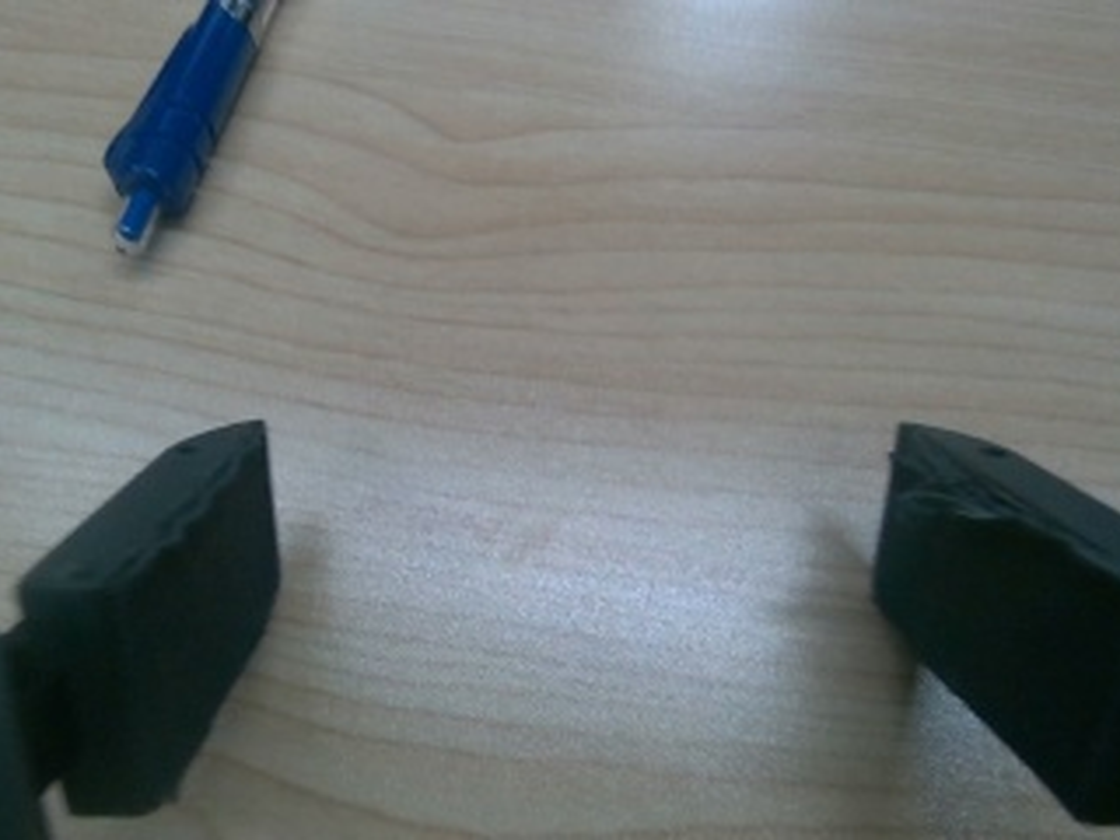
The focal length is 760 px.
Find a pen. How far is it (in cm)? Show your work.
Location: (159, 155)
Edge pixels: (145, 102), (218, 135)
Size in the image = √((218 − 145)² + (135 − 102)²) = 80 px
Actual size ≈ 1.3 cm
Depth = focal length × actual size ÷ size in the image = 760 × 1.3 ÷ 80 = 12.3 cm
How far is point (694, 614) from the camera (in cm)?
10.2
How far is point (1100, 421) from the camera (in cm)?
11.6
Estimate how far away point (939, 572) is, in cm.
7.8
